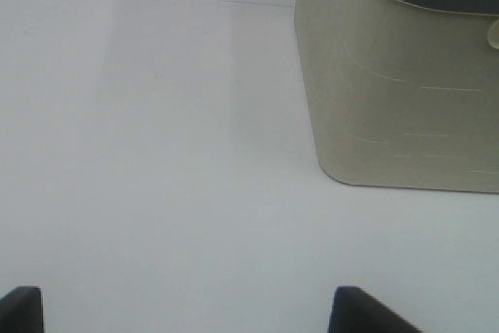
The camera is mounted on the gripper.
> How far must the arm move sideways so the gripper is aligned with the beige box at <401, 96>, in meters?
0.17 meters right
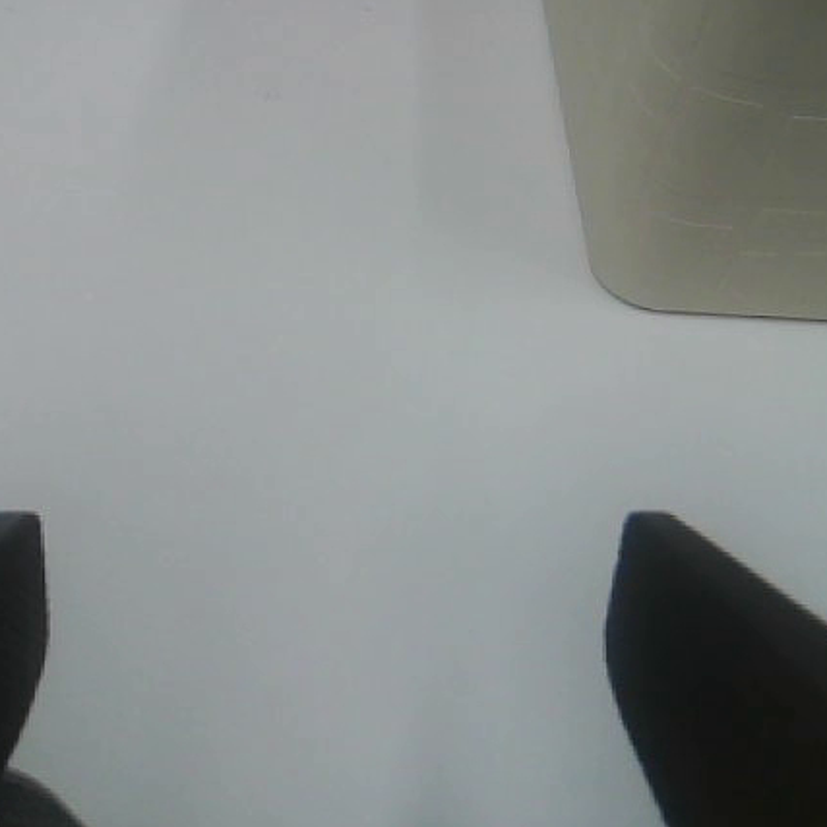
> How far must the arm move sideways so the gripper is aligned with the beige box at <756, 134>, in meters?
0.17 meters right
